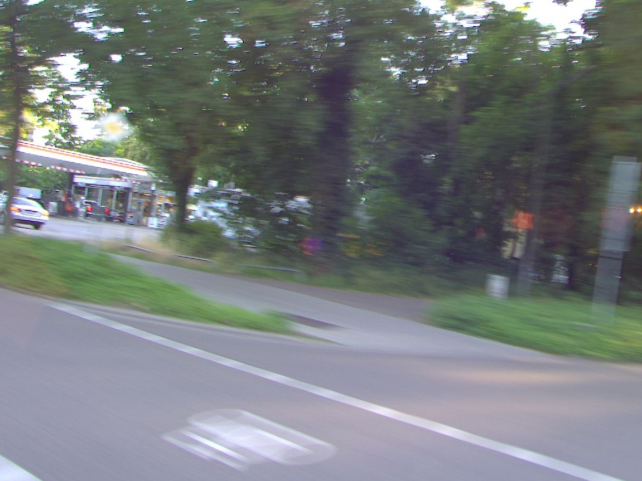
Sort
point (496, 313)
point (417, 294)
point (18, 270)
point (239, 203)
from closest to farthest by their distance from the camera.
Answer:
point (18, 270) → point (496, 313) → point (417, 294) → point (239, 203)

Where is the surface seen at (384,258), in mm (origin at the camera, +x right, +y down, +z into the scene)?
(2330, 642, 19901)

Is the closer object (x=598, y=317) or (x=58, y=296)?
(x=58, y=296)

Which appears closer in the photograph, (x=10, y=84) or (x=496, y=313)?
(x=496, y=313)

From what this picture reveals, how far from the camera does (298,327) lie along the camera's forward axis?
30.3ft

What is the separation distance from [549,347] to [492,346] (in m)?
1.19

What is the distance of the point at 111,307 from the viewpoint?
9105 mm

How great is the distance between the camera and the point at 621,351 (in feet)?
34.1

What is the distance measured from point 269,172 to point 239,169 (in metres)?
1.74

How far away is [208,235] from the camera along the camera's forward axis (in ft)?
73.8

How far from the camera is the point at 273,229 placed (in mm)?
19780

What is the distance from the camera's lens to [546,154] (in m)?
20.8

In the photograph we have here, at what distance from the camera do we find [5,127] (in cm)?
1414

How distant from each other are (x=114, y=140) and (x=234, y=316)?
4121 millimetres

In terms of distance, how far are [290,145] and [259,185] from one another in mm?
1858

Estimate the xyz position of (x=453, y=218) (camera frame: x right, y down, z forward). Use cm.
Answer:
(669, -108, 2711)

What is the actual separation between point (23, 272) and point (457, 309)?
8.21 meters

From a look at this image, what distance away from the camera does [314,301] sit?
42.3ft

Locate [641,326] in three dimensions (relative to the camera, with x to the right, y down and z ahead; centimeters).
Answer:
(671, 173, 1075)

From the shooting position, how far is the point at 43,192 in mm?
79785

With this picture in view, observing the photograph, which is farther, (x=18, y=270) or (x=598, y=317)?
(x=598, y=317)

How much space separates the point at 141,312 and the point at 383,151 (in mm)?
19715

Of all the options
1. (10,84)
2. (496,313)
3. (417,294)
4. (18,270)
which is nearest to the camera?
(18,270)
